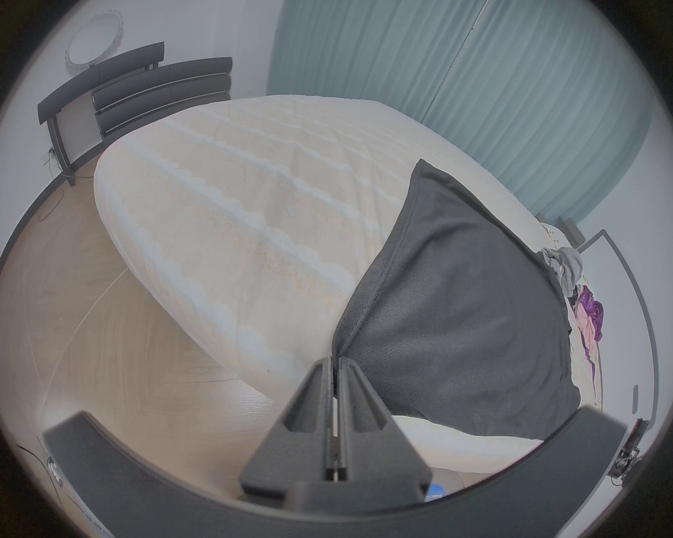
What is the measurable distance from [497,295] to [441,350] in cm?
13.9

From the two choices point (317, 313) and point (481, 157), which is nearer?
point (317, 313)

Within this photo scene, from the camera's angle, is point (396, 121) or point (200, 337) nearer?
point (200, 337)

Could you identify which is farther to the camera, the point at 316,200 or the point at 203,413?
the point at 203,413

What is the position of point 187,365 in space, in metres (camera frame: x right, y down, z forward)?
(-0.397, 0.258, 0.362)

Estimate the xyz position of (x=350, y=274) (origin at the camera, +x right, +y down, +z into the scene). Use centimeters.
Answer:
(1.2, 0.5, 14.8)

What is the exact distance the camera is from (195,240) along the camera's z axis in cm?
12.2

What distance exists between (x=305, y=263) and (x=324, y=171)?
14.2 cm

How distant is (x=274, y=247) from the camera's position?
5.53 inches

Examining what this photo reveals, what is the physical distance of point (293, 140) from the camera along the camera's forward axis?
9.49 inches

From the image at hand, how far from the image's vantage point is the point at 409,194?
0.800 ft

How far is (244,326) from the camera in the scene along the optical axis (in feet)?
0.355

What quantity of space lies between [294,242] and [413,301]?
109mm

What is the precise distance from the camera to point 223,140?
7.89 inches

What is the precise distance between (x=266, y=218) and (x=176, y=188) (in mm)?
109

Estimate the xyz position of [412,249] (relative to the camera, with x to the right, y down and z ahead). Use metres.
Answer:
(0.072, -0.018, 0.163)

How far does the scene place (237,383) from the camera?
0.387m

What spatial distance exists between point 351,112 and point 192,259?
629mm

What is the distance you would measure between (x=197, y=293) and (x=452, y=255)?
0.248 metres

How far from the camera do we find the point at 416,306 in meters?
0.138

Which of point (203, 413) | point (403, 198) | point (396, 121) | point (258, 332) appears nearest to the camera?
point (258, 332)

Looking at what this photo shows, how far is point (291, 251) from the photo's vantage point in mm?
143

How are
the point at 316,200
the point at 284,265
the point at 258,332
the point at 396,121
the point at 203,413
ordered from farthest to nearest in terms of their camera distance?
the point at 396,121, the point at 203,413, the point at 316,200, the point at 284,265, the point at 258,332
